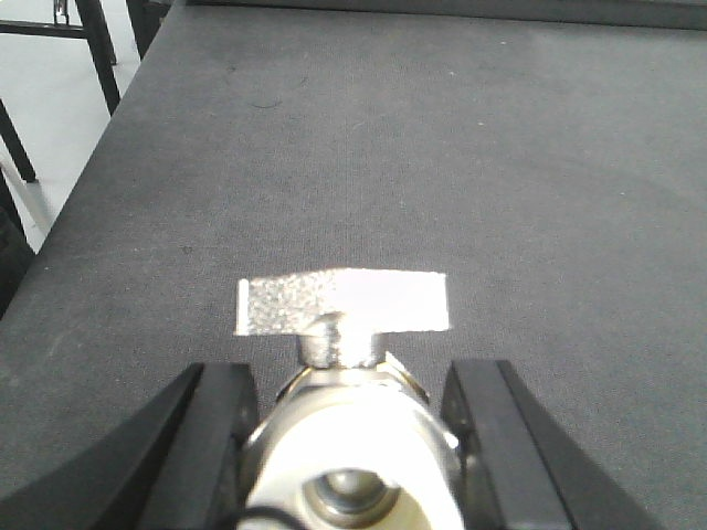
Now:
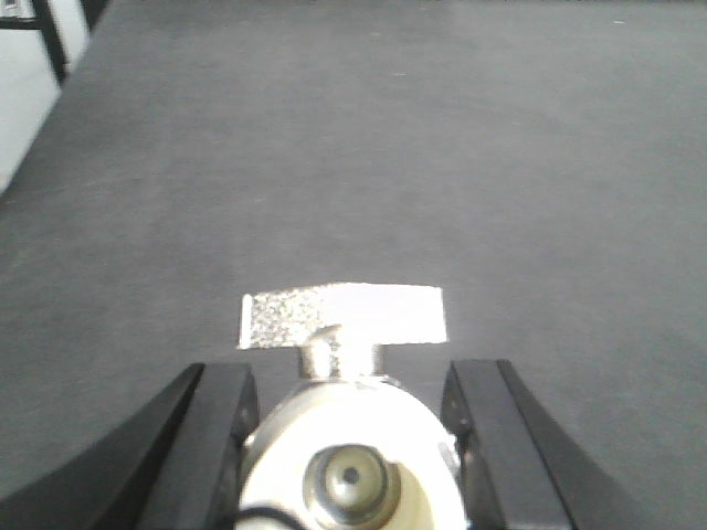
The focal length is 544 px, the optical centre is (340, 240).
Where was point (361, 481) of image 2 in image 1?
moved
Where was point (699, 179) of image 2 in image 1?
out of view
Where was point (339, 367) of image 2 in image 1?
moved
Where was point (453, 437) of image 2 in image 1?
on the gripper
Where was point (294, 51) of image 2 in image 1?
[361, 91]
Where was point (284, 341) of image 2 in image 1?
moved
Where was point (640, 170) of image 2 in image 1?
out of view
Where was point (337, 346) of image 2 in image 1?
moved
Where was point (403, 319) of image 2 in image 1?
moved
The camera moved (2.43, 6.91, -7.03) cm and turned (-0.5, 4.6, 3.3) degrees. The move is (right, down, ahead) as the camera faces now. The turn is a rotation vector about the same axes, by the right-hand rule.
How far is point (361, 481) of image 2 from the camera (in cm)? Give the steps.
Match in image 1: it moved, so can't triangulate
Depth by eye ≈ 10.4 cm
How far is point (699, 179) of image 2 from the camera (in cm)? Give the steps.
Match in image 1: out of view, so can't triangulate
Depth by eye ≈ 56.9 cm
